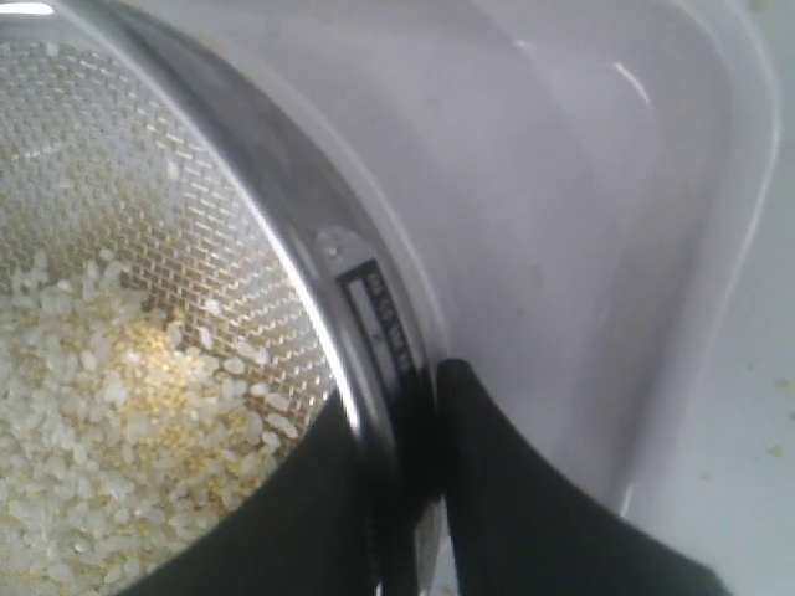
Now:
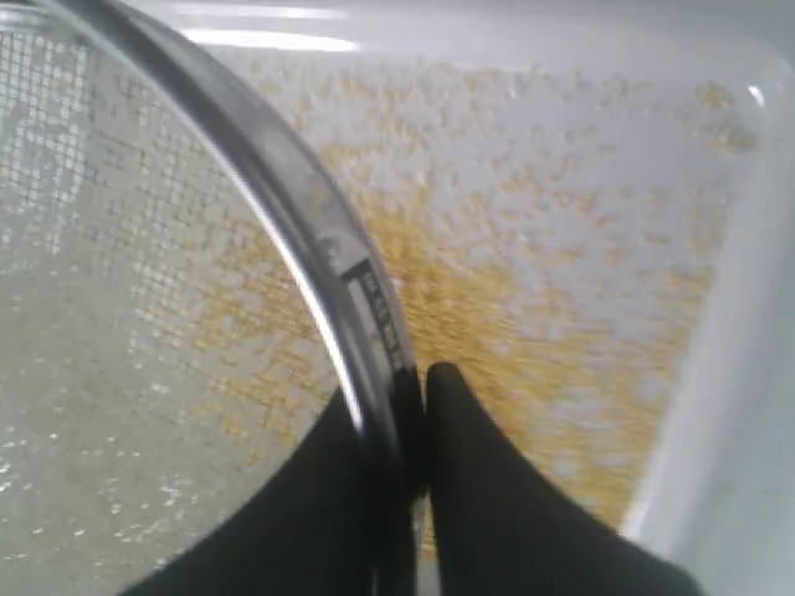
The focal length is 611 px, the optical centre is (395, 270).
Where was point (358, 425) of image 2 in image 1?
moved
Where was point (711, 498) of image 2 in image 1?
hidden
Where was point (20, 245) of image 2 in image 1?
out of view
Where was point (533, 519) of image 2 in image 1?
on the gripper
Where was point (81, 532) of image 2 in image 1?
out of view
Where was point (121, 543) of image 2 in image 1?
out of view
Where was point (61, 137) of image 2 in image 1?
out of view
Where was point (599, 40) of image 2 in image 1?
out of view
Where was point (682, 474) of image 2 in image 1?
hidden
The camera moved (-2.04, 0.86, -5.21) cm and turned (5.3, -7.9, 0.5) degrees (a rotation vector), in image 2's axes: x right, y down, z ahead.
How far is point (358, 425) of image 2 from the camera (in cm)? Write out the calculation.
In image 1: it moved, so can't triangulate
Depth ≈ 8.8 cm
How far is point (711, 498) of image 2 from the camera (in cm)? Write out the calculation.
In image 1: hidden, so can't triangulate
Depth ≈ 15.4 cm
